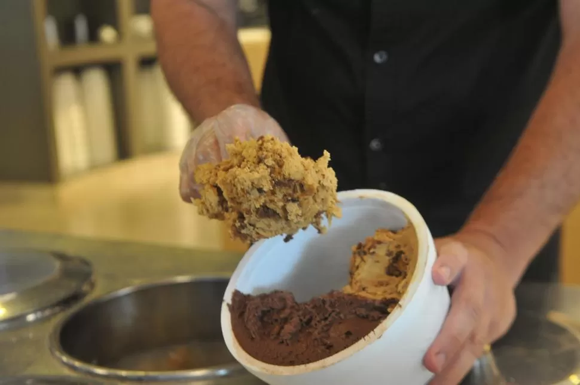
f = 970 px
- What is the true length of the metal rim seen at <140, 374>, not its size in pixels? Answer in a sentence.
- The true length of the metal rim seen at <140, 374>, not its pixel size, is 20.3 centimetres.
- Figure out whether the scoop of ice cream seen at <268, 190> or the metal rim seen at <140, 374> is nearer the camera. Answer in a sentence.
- Looking at the metal rim seen at <140, 374> and the scoop of ice cream seen at <268, 190>, what sits nearer the lens is the scoop of ice cream.
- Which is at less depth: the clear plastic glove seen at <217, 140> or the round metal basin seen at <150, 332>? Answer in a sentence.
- In the depth comparison of the clear plastic glove seen at <217, 140> and the round metal basin seen at <150, 332>, the closer one is the clear plastic glove.
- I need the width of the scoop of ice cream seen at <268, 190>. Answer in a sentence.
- From the image, the width of the scoop of ice cream seen at <268, 190> is estimated at 12.7 centimetres.
